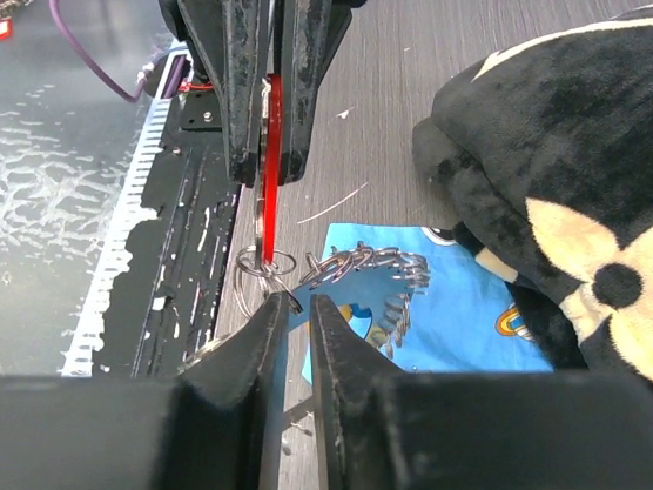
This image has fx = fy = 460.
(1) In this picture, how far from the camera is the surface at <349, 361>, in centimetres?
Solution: That's 9.0 centimetres.
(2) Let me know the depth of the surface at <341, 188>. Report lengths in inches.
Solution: Close to 18.0 inches.
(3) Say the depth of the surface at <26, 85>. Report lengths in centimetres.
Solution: Its depth is about 58.5 centimetres.
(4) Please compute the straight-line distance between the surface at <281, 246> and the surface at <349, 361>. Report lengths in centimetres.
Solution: That's roughly 34.4 centimetres.
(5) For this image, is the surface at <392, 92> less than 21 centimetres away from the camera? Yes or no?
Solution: No.
